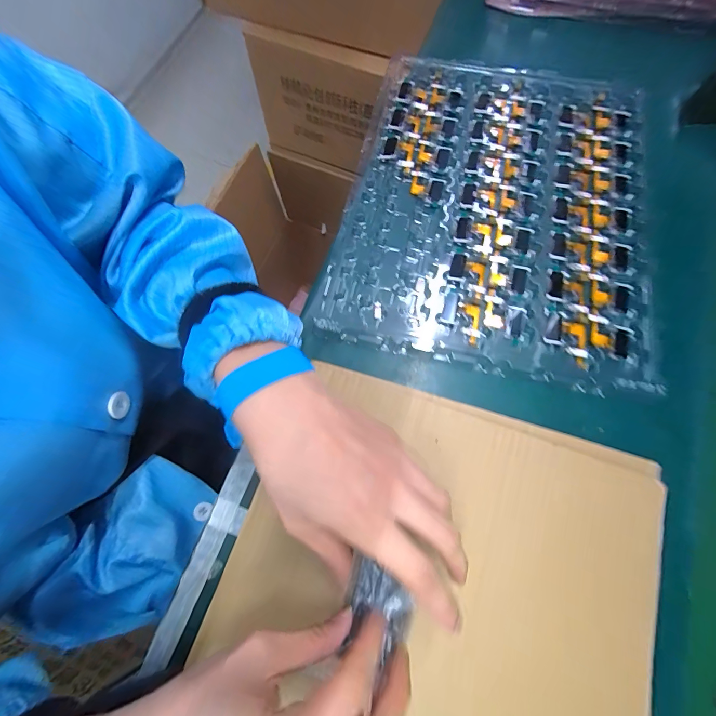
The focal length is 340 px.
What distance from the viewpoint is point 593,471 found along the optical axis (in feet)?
0.902

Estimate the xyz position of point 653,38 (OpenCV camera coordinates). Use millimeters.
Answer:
(400, -433, 466)

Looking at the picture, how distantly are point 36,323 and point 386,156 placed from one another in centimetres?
34.4

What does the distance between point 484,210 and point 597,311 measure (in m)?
0.148

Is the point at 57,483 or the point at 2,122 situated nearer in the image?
the point at 2,122

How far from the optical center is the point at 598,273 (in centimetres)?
33.4

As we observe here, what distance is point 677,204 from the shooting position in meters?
0.335

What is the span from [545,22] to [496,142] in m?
0.251

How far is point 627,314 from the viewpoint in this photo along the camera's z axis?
12.52 inches

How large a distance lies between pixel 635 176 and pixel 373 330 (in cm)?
33.0

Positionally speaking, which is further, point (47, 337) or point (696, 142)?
point (696, 142)

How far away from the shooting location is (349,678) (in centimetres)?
17.4

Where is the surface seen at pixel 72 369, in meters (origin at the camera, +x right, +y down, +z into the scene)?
(-0.192, 0.008, 0.231)

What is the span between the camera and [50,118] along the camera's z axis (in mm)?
222

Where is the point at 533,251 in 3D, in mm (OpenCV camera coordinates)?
(173, -105, 338)

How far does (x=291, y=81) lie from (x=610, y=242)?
2.543ft

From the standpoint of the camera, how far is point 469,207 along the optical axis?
0.357 meters

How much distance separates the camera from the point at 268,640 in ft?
0.636

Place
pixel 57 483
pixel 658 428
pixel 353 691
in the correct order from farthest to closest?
pixel 658 428
pixel 57 483
pixel 353 691

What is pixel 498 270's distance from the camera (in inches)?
13.29

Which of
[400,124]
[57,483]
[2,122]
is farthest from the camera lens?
[400,124]

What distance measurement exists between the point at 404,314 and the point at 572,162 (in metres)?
0.260
